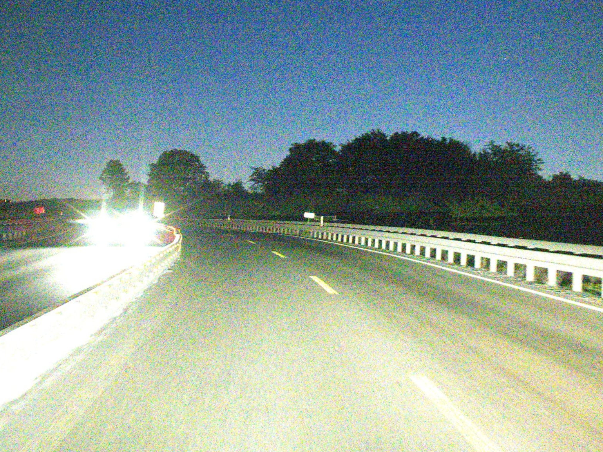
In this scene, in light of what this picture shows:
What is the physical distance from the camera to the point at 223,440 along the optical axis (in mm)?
8694

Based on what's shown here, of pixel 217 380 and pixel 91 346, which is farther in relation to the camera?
pixel 91 346

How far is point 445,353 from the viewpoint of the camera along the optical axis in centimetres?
1404

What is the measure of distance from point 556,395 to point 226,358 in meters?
3.62

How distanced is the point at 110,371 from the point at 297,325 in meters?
5.28

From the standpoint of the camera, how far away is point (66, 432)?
353 inches

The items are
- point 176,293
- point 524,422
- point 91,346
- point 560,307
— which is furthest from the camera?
point 176,293

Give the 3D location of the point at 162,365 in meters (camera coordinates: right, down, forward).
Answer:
(-1.33, 1.33, 12.87)

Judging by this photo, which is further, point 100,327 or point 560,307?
point 560,307

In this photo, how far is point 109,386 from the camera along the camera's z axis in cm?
1122

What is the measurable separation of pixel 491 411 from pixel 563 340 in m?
5.75

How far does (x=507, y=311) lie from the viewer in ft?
64.5

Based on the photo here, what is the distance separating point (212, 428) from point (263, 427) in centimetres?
36

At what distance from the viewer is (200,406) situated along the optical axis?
1015 centimetres

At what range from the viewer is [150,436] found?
8860 millimetres

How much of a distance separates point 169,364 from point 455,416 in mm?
3710

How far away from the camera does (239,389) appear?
436 inches

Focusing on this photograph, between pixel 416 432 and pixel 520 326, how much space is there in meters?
8.60

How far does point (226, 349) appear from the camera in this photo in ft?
46.5

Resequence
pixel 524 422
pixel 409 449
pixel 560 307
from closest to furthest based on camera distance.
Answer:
pixel 409 449 → pixel 524 422 → pixel 560 307

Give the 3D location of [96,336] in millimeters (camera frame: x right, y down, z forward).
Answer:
(-2265, 1212, 14852)

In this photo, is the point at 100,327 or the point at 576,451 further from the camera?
the point at 100,327

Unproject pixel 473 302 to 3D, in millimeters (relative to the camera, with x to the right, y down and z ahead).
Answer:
(2787, 1225, 21781)
